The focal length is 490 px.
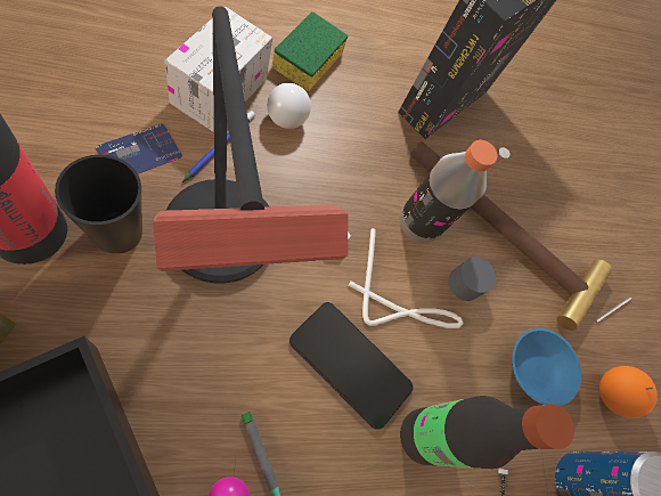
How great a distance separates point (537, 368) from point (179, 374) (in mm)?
425

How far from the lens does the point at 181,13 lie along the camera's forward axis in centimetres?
69.6

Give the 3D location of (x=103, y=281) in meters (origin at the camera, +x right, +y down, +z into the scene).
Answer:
(-0.246, 0.036, 0.535)

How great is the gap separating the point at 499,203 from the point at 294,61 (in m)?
0.345

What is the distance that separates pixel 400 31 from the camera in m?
0.779

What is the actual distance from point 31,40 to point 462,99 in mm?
561

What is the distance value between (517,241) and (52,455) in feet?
1.908

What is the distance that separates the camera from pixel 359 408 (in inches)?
21.07

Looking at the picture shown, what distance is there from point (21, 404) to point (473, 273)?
502 mm

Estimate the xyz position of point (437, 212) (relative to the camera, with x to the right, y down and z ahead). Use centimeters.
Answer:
(12.4, -4.1, 56.9)

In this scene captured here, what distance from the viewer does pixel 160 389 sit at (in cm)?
50.7

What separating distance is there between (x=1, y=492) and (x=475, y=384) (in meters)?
0.493

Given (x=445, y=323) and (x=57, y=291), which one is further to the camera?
(x=445, y=323)

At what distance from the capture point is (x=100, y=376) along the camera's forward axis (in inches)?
17.58

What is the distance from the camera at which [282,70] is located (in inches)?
27.00

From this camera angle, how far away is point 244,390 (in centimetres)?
52.4

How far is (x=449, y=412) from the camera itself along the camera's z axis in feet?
1.455

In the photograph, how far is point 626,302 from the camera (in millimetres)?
673

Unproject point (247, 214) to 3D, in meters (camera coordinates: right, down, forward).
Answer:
(-0.038, -0.015, 0.229)
